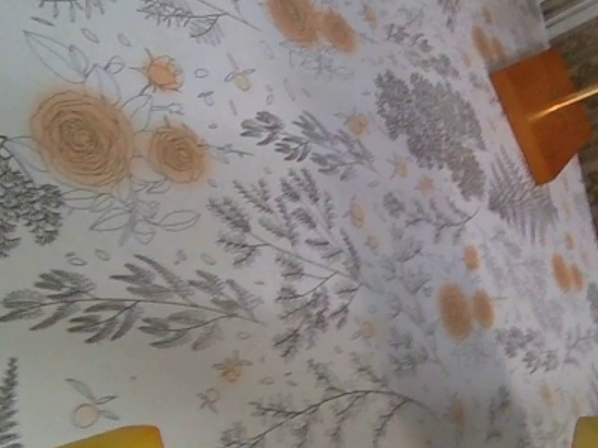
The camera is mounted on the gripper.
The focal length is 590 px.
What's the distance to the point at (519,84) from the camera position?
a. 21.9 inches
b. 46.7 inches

a

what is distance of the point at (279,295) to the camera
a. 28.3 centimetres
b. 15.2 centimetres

a

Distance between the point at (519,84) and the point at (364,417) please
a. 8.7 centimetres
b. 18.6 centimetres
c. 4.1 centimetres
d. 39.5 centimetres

d

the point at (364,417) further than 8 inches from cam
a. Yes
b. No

a

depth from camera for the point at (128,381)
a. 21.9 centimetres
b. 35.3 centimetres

a

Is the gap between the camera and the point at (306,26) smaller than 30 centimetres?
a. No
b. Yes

a

